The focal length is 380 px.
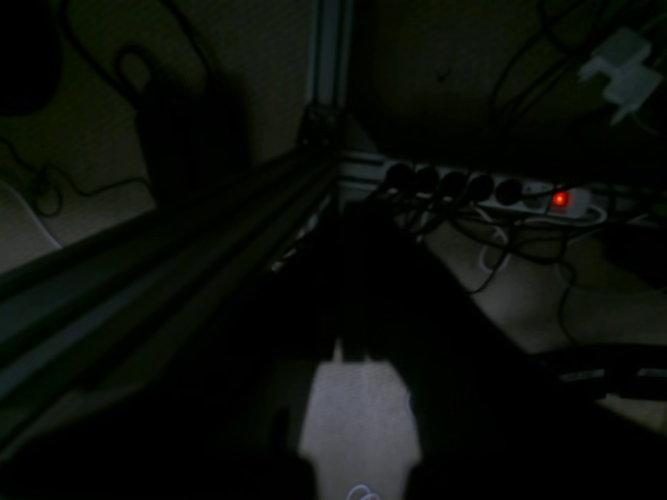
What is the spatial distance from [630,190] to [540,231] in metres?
0.077

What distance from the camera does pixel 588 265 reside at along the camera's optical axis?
12.55 inches

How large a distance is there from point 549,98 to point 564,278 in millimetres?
155

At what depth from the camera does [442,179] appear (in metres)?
0.309

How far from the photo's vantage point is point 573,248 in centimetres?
31.6

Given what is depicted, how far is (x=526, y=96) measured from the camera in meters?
0.296

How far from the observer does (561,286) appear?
0.329 m

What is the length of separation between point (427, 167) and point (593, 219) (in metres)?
0.146

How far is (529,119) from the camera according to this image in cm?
30.1

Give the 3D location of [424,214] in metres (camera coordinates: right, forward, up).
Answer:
(0.079, 0.322, 0.030)

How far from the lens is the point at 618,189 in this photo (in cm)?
29.5

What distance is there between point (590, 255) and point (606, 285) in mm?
34

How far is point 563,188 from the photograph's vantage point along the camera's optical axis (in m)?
0.298

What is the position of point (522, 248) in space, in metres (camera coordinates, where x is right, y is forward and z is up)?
(0.166, 0.322, 0.001)

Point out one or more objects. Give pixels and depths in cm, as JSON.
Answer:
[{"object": "power strip", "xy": [492, 191], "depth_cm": 30.6}]
